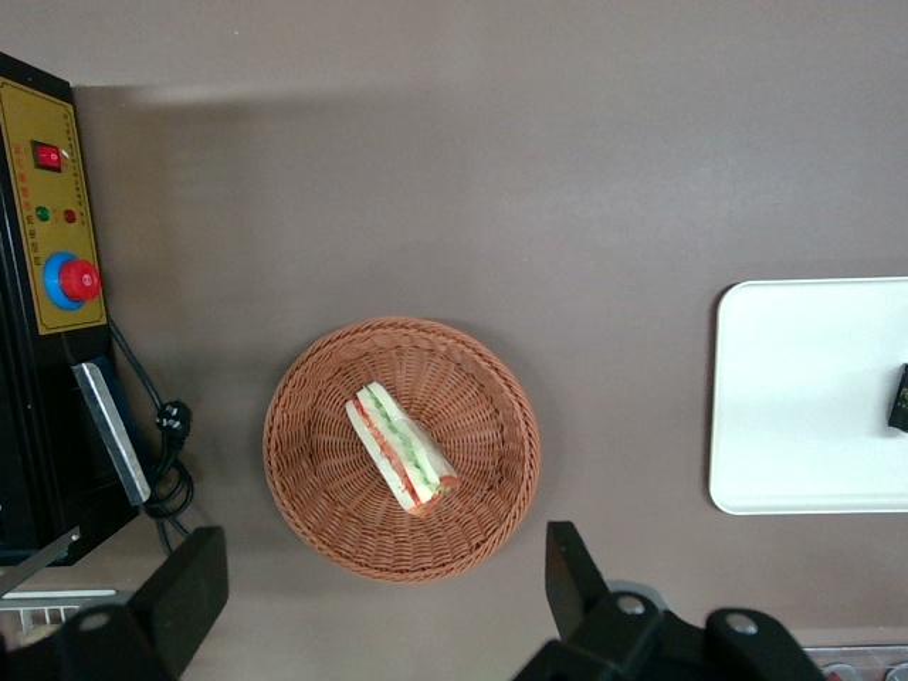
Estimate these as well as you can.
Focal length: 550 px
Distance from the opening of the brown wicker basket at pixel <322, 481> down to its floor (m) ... 0.043
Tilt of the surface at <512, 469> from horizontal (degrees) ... 53
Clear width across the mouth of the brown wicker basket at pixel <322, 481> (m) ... 0.278
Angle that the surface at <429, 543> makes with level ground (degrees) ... 44
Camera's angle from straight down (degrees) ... 9
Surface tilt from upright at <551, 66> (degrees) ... 90
